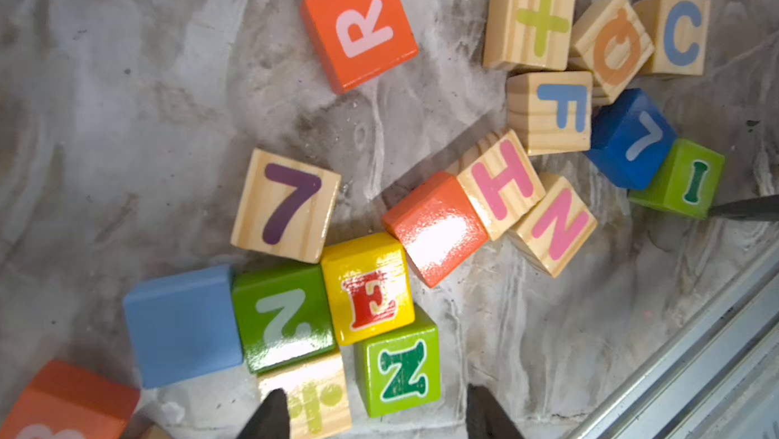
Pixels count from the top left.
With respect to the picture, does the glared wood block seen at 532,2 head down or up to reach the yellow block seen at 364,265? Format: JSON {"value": "down"}
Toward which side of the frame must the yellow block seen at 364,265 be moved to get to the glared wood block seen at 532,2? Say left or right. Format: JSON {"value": "right"}
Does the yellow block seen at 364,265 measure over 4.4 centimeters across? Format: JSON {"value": false}
